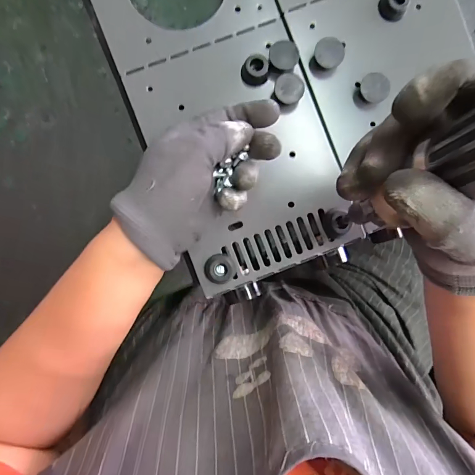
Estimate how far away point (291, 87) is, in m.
0.28
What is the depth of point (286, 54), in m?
0.29
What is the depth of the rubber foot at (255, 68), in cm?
29.5
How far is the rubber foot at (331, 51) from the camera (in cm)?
29.4
